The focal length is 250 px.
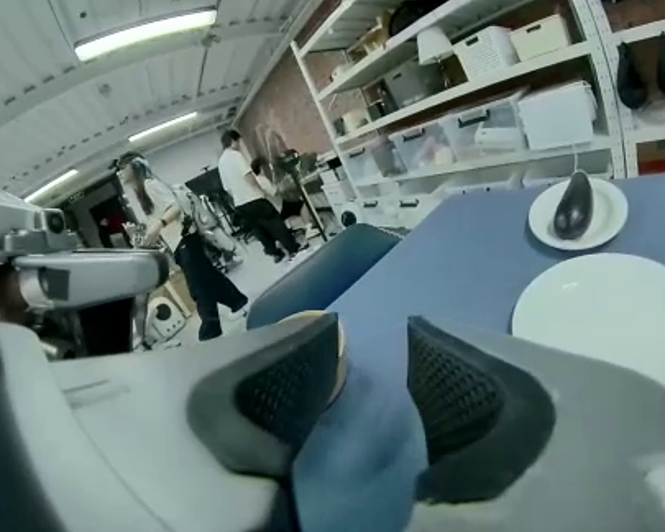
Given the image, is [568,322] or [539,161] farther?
[539,161]

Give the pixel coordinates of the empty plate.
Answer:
[611,317]

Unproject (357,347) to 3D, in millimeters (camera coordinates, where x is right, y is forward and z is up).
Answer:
(25, 272, -88)

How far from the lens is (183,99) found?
3.304 metres

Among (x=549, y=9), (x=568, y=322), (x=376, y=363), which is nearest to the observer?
(x=568, y=322)

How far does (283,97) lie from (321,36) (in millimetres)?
2091

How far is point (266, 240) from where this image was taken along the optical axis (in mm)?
3141

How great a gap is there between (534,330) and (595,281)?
0.243 ft

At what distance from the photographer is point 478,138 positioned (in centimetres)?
100.2

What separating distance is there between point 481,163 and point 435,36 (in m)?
0.727

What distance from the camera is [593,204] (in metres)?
0.203

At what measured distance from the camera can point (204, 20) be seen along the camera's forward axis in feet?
4.316

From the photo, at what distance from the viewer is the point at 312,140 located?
10.564 ft

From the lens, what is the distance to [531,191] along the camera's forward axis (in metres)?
0.313

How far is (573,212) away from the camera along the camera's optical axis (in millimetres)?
181

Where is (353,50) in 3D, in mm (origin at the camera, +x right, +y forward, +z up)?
(135, 1730, 1968)

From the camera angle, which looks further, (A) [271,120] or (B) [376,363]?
(A) [271,120]

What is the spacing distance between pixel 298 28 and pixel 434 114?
78.94 inches

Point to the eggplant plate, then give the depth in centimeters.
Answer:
[580, 209], 17.9 centimeters
